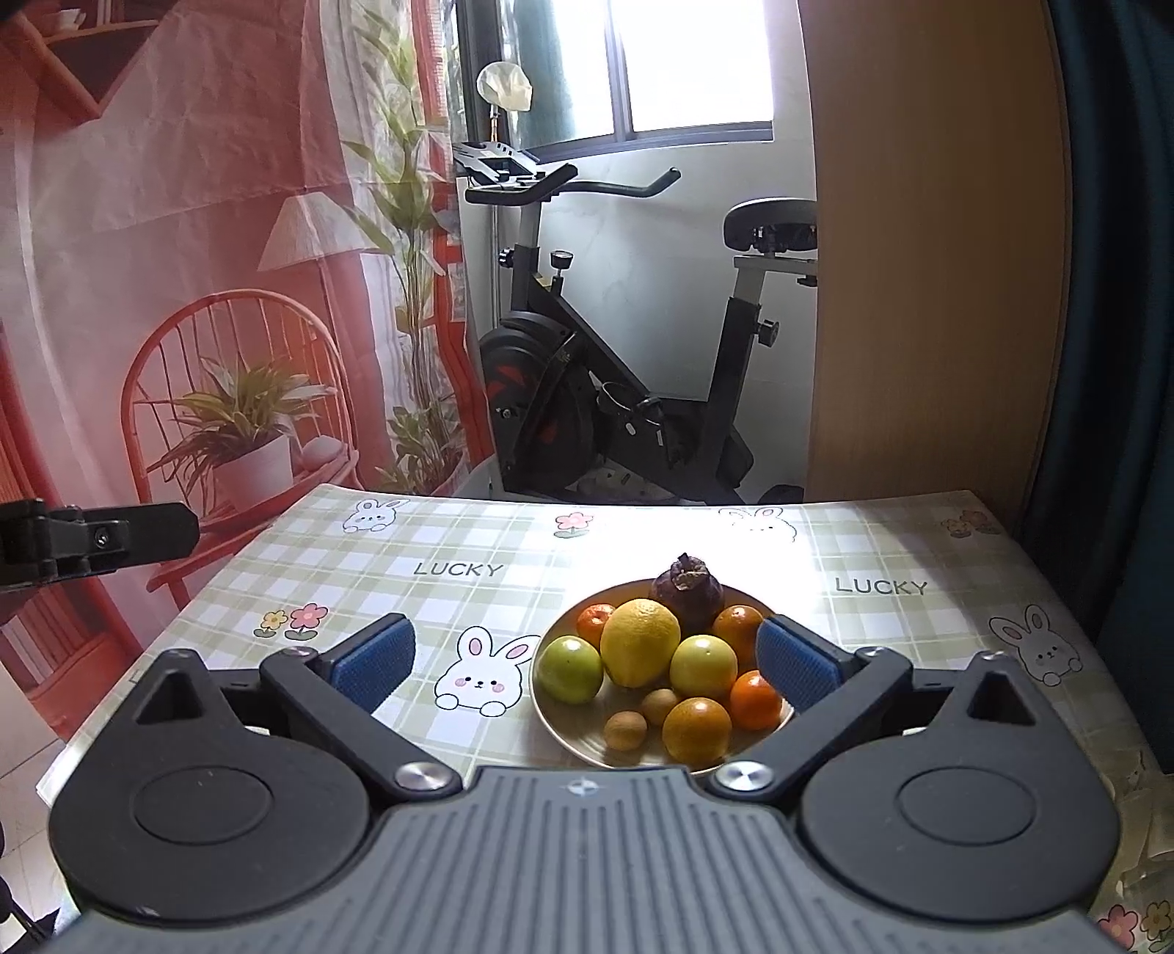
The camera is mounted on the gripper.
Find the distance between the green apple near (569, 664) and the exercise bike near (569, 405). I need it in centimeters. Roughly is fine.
About 105 cm.
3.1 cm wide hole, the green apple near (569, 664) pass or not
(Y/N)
N.
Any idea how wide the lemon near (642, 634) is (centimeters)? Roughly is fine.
5 cm, roughly.
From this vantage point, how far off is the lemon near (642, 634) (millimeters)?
356 mm or so.
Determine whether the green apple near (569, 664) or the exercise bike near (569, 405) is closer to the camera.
The green apple, it seems.
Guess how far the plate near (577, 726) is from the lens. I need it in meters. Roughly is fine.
Roughly 0.35 m from the viewpoint.
